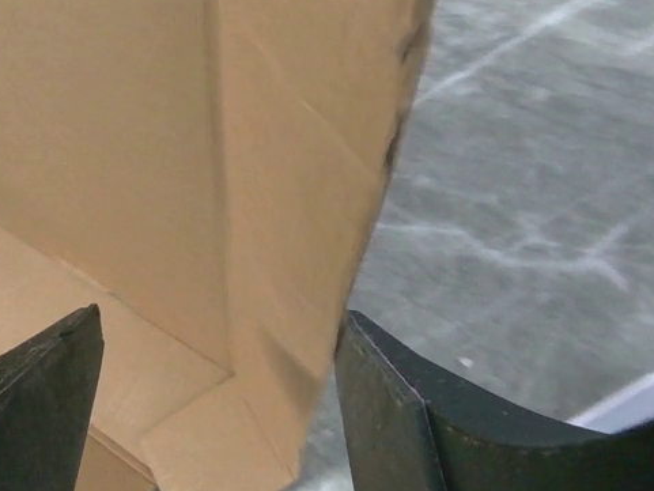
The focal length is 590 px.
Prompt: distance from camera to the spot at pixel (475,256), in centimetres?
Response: 29.9 centimetres

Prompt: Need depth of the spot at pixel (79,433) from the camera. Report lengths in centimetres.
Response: 12.2 centimetres

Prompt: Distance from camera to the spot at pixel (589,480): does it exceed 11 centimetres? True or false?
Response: false

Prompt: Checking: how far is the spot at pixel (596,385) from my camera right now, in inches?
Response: 10.7 inches

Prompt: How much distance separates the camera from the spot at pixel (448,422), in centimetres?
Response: 7.8 centimetres

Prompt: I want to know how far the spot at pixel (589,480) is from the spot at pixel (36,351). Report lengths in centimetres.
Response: 9.3 centimetres

